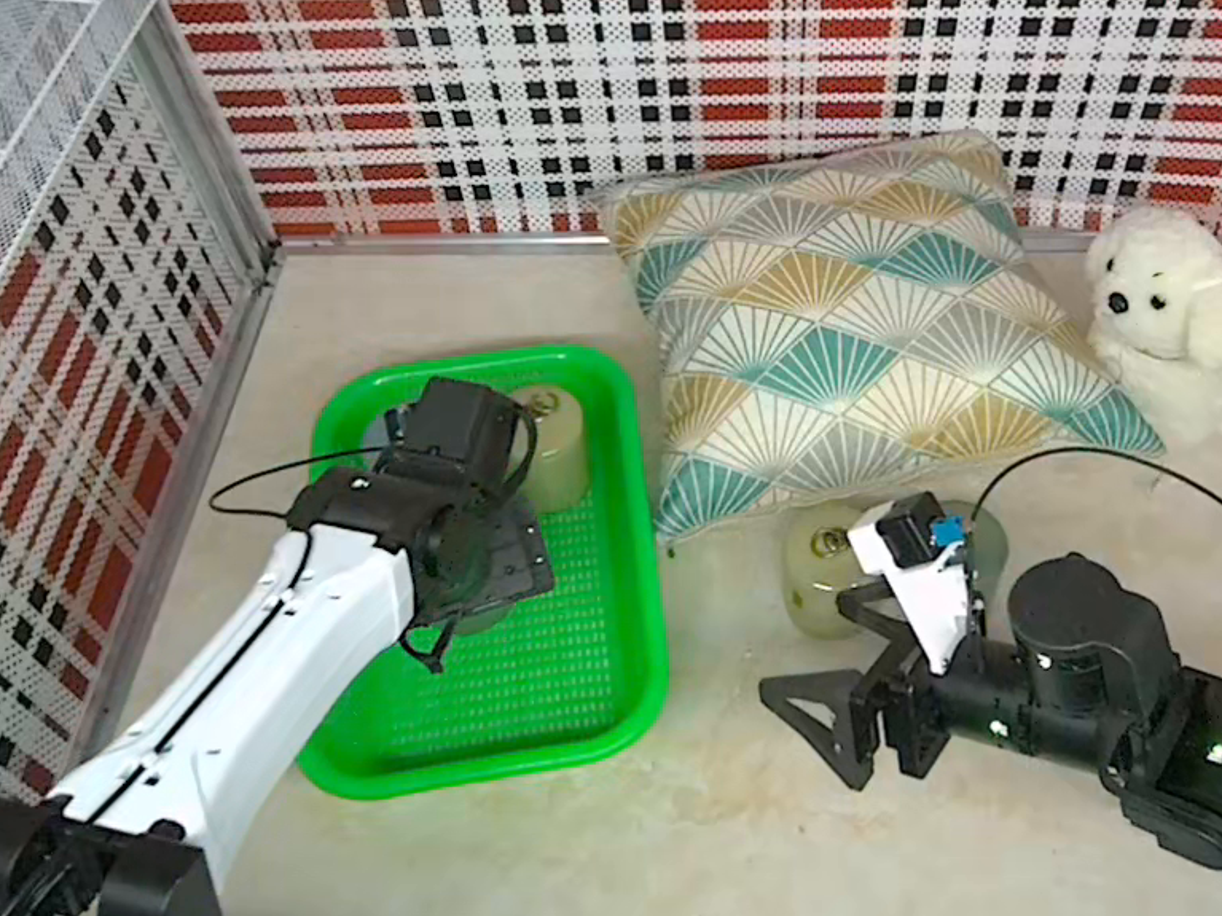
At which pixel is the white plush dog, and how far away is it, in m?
(1171, 309), 0.937 m
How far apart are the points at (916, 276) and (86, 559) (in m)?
0.738
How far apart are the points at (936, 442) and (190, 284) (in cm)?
76.1
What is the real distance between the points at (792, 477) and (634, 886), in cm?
31.9
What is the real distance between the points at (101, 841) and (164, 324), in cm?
77.7
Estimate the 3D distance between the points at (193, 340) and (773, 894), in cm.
78.2
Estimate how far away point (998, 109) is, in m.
1.181
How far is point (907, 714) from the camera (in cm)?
62.9
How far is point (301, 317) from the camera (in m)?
1.188
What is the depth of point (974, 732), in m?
0.639
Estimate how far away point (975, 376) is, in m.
0.944
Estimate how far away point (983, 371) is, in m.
0.945
